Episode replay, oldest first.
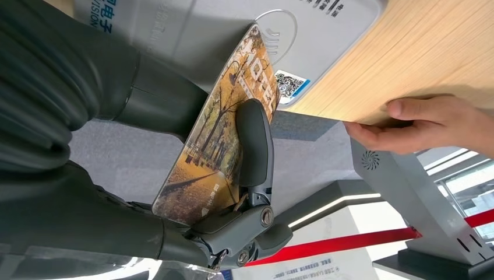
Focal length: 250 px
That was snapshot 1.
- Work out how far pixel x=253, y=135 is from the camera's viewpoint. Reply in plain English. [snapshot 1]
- Estimated at 0.123 m.
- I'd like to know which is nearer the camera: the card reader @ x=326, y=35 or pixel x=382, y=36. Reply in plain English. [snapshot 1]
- The card reader @ x=326, y=35 is closer.
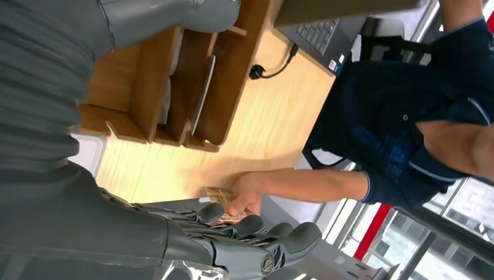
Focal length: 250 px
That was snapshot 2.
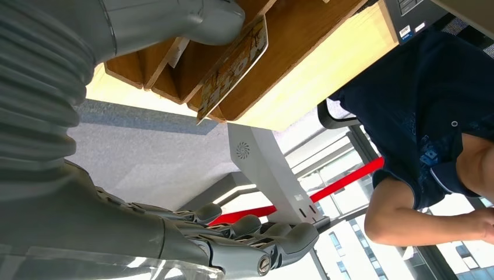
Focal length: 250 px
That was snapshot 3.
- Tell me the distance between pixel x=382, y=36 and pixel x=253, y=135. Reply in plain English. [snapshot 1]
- They're about 0.127 m apart.
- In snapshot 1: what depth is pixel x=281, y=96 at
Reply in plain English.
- That's 0.153 m.
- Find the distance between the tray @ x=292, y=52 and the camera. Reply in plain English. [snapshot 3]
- It's roughly 0.141 m from the lens.
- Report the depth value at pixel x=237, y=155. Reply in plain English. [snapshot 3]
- Roughly 1.360 m from the viewpoint.
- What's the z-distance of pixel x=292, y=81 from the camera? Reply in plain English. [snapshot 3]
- Close to 0.442 m.
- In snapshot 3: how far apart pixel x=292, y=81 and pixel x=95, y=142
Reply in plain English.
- Estimated: 1.547 m.
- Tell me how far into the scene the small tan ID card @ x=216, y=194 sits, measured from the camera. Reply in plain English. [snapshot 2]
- I'd say 0.454 m.
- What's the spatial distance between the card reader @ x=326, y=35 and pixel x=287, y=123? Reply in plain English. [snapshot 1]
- Just about 1.576 m.
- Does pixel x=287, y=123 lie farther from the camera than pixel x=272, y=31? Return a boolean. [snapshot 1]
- true
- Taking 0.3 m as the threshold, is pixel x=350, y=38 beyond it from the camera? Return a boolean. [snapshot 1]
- false
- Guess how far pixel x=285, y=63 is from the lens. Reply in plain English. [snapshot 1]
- It's roughly 0.132 m from the lens.
